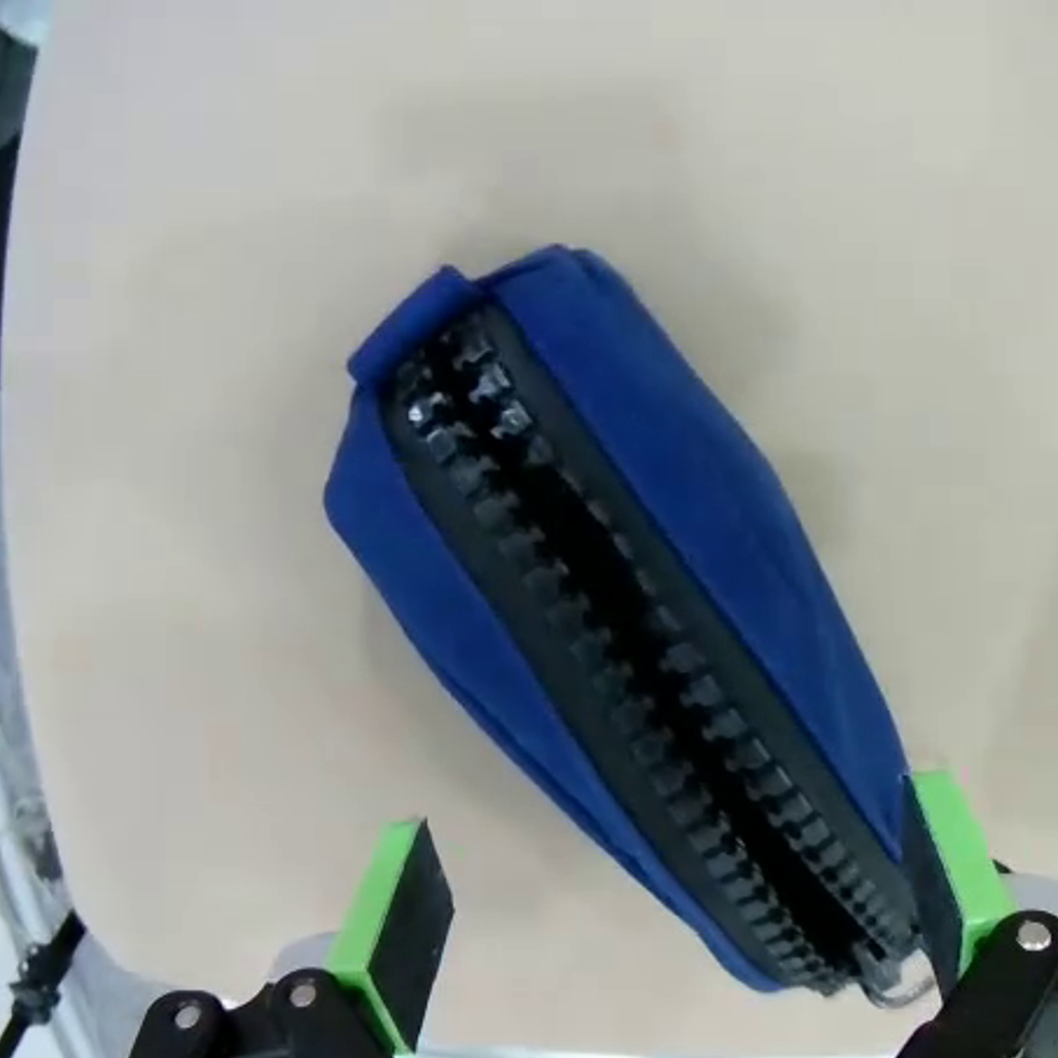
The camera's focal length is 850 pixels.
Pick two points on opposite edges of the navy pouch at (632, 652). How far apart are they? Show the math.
Actual span ≈ 7.7 cm
Endpoints: (507, 752), (798, 522)
Span in pixels = sqrt((798 - 507)^2 + (752 - 522)^2) = 371 px
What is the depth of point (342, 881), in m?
0.292
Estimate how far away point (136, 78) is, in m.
0.185
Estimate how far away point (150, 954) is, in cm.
30.4
